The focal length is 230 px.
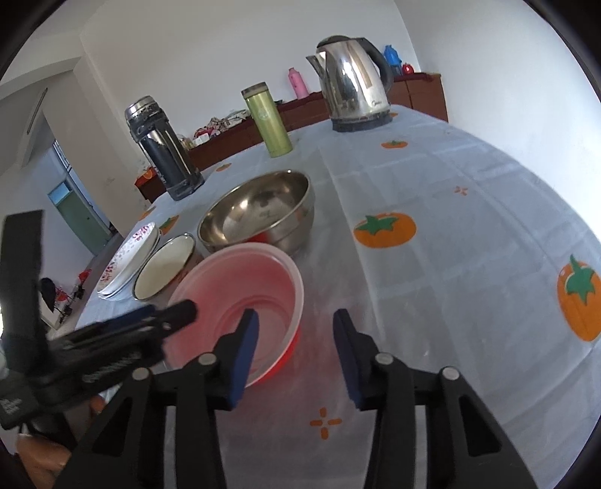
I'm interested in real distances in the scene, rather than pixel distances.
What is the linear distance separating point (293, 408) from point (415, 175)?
0.30m

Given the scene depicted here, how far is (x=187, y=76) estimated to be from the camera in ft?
5.92

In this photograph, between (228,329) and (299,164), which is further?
(299,164)

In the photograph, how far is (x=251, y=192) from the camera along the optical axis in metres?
0.27

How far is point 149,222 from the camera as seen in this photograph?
0.61 m

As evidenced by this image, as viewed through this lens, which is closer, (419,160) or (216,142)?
(419,160)

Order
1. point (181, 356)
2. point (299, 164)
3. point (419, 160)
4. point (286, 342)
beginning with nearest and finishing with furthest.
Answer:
point (286, 342), point (181, 356), point (419, 160), point (299, 164)

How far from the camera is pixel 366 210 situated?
0.812ft

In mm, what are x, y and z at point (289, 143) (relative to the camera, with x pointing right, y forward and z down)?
(-10, 508, -275)

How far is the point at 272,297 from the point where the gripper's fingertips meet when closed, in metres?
0.06

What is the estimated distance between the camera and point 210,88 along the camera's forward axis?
6.402 feet

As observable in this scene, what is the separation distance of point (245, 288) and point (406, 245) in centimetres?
14.9

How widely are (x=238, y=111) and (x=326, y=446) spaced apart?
2.71 meters

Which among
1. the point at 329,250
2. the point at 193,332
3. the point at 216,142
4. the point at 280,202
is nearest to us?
the point at 193,332

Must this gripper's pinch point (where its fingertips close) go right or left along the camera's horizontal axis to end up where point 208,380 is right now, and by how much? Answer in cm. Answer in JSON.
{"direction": "left", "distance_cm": 3.1}

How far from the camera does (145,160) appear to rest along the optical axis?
2237 millimetres

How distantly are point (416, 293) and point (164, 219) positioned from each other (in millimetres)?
593

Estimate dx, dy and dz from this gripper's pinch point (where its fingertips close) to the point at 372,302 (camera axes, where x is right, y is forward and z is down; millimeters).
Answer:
(59, 38, -2)

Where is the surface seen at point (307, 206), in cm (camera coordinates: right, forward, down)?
(1.2, 20.0, -4.5)

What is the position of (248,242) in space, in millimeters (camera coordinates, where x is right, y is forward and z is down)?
(-37, 187, -13)

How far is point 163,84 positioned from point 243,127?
1.34 m

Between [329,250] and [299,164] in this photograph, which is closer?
[329,250]

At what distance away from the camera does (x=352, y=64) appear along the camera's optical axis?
371 mm

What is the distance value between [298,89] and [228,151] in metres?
0.97

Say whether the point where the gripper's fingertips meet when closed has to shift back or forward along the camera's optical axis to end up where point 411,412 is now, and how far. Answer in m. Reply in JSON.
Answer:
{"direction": "back", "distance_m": 0.080}

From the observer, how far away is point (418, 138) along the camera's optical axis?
1.122 feet

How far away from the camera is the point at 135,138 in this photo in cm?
46.7
